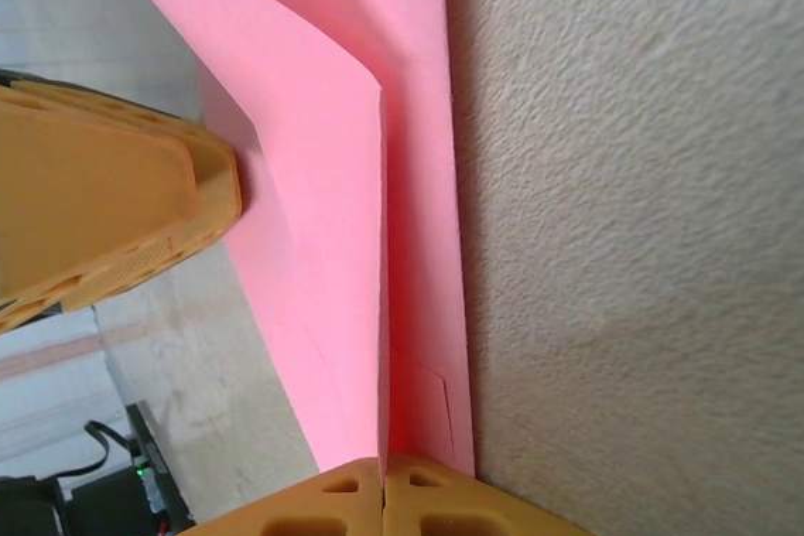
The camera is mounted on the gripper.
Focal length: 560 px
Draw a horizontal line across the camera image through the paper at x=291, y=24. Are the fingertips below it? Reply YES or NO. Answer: YES.
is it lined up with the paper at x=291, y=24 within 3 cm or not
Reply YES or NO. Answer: NO.
